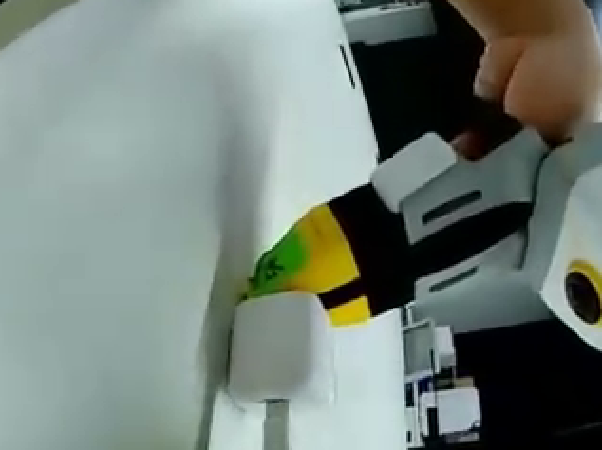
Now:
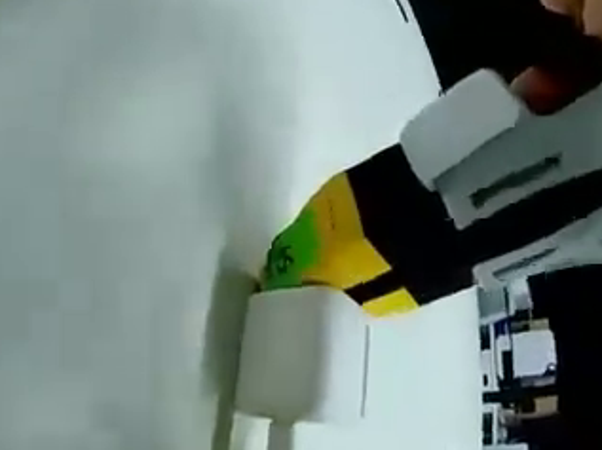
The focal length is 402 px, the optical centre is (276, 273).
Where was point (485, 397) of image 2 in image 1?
out of view
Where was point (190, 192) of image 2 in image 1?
[180, 230]
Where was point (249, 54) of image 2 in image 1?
[230, 106]
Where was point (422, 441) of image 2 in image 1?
out of view
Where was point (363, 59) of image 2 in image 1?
[317, 120]
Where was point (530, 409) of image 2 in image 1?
out of view
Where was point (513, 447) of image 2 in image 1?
out of view
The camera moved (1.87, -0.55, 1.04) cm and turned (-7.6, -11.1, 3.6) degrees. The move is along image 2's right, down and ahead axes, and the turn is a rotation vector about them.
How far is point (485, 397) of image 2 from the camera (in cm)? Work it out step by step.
In image 1: out of view, so can't triangulate
Depth by eye ~ 98.2 cm
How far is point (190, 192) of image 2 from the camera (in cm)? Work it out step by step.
In image 1: (180, 230)
Lens distortion: small
With the camera's turn undone = (180, 230) rotated by (7.6, 11.1, -3.6) degrees = (254, 181)
Disparity in x = 254 - 190 = 64 px
Pixels from centre = 254 - 276 = -22 px
Depth = (focal length * move right - pixels from centre * move ahead) / disparity = (402 * 1.87 - (-22) * 1.04) / 64 = (751.74 - (-22.88)) / 64 = 774.62 / 64 = 12.1 cm
